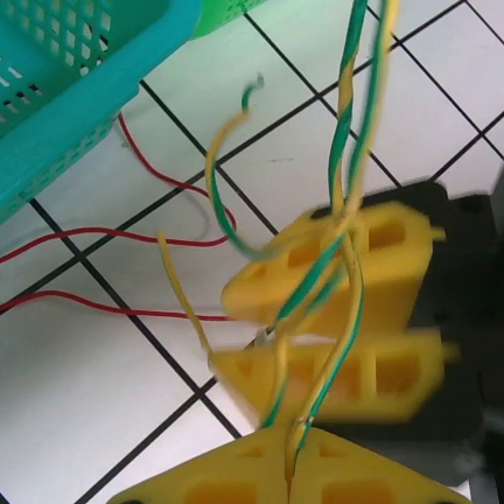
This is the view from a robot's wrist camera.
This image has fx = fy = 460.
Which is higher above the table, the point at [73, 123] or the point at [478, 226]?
The point at [478, 226].
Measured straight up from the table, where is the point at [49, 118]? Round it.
11 centimetres.
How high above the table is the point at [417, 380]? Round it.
17 centimetres.
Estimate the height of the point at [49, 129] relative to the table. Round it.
10 centimetres.
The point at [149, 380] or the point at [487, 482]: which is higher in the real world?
The point at [487, 482].
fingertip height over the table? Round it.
17 centimetres.
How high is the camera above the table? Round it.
26 centimetres.
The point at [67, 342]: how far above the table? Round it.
0 centimetres.
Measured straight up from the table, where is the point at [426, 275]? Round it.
16 centimetres.
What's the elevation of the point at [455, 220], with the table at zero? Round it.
17 centimetres.
